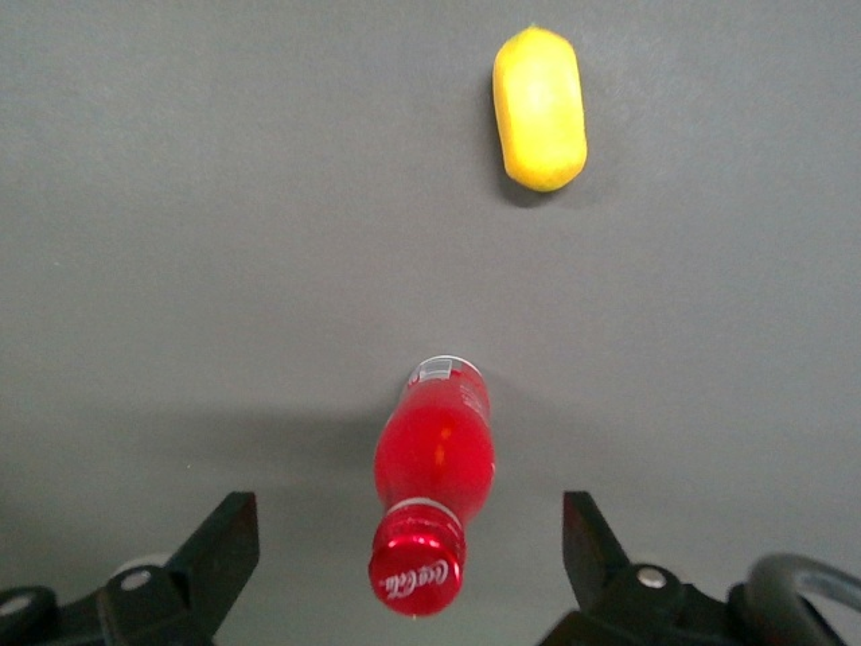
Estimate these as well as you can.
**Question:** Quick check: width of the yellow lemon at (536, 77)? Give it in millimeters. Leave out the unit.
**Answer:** 46

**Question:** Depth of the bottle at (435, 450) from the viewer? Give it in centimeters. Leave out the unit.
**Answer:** 19.0

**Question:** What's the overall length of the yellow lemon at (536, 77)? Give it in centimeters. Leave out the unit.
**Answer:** 8.4

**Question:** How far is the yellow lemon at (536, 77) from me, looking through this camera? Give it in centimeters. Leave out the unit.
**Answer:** 26.2

